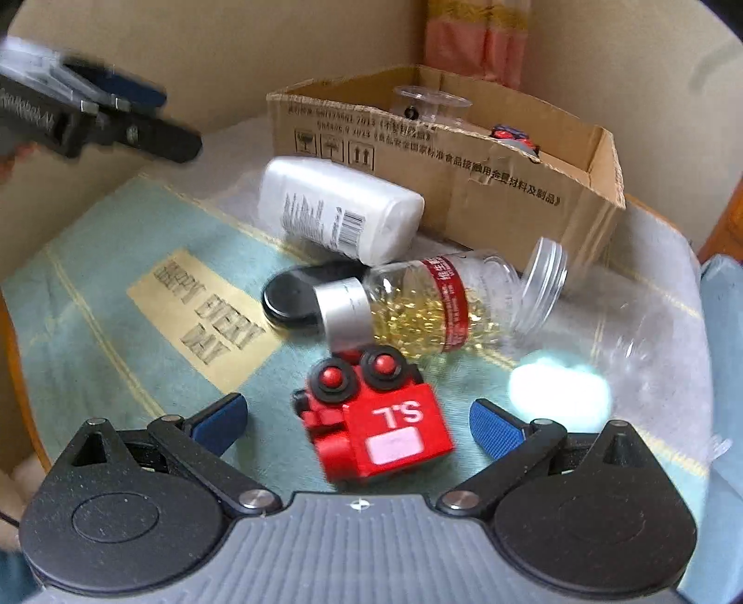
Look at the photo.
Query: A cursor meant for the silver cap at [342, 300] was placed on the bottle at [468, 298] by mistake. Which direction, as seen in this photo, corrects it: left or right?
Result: left
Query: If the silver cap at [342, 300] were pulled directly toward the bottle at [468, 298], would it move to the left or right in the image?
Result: right
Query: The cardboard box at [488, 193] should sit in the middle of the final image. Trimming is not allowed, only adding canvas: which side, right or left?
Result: right
